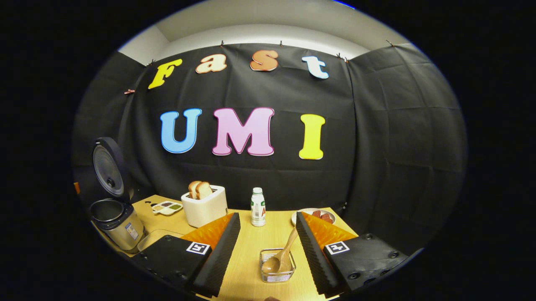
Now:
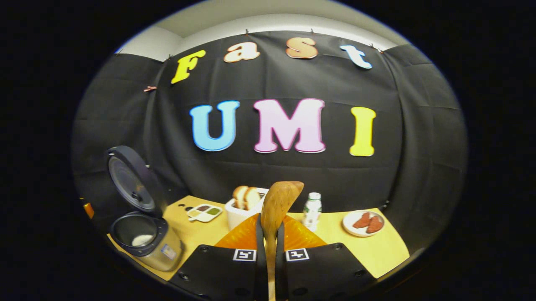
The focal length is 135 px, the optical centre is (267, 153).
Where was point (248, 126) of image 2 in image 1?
[208, 131]
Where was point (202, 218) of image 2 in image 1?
[164, 211]
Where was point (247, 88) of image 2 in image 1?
[210, 98]
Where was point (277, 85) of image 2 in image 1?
[235, 96]
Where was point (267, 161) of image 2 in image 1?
[222, 163]
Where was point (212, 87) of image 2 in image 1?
[181, 95]
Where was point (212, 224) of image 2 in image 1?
[172, 217]
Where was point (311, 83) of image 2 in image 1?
[266, 93]
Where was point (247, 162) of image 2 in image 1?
[206, 164]
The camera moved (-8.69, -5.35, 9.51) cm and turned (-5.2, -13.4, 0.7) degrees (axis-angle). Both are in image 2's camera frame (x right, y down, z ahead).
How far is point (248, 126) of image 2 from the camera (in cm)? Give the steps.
In image 1: (208, 131)
Lens distortion: too large to triangulate
Depth ~ 71.9 cm
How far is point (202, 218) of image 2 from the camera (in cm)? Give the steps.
In image 1: (164, 211)
Lens distortion: too large to triangulate
Depth ~ 51.2 cm
